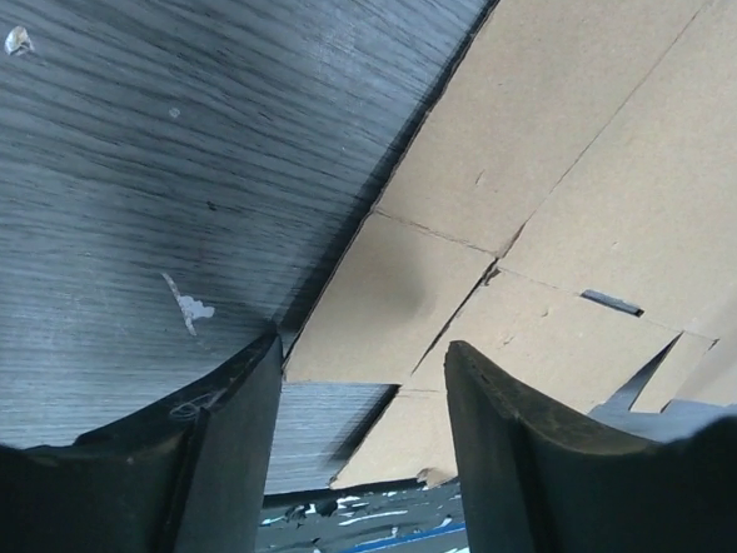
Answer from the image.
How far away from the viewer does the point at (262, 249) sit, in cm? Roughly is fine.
12 centimeters

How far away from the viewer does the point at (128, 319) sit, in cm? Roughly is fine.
12 centimeters

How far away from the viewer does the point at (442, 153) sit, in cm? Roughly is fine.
13 centimeters

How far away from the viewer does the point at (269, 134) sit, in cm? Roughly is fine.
11 centimeters

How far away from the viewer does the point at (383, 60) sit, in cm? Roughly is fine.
11 centimeters

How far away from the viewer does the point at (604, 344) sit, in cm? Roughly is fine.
24 centimeters

